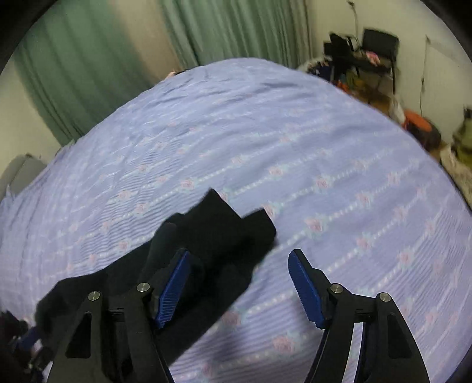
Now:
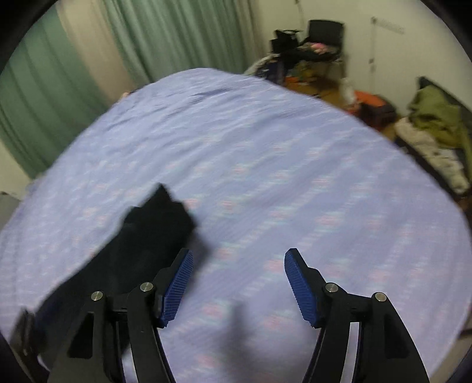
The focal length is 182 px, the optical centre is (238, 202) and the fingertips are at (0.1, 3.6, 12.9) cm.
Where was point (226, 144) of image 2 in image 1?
[304, 148]
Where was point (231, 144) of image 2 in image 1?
[310, 149]
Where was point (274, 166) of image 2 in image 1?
[358, 185]
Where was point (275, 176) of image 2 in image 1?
[360, 197]
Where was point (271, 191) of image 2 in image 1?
[356, 215]
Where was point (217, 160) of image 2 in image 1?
[297, 165]
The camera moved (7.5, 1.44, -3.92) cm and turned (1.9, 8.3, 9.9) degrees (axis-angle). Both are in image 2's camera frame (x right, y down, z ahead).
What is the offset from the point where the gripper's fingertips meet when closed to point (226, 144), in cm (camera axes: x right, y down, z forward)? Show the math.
Same point in image 1: (304, 148)
Lens distortion: too large to triangulate
Depth ≈ 33.2 cm
Right of the camera ≈ -2.3 cm
Down from the camera ≈ -10.9 cm
From the fingertips = (right, down, depth) - fingertips = (-2.3, -10.9, 33.2) - (0.1, 3.6, 12.9) = (-2.4, -14.5, 20.3) cm
Would the fingertips close on that exact spot? no
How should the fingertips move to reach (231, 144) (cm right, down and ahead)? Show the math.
Same point in image 1: (310, 149)
Lens distortion: too large to triangulate
Depth ≈ 32.9 cm
Right of the camera ≈ -1.4 cm
Down from the camera ≈ -10.8 cm
From the fingertips = (right, down, depth) - fingertips = (-1.4, -10.8, 32.9) - (0.1, 3.6, 12.9) = (-1.5, -14.4, 20.0) cm
Would the fingertips close on that exact spot? no
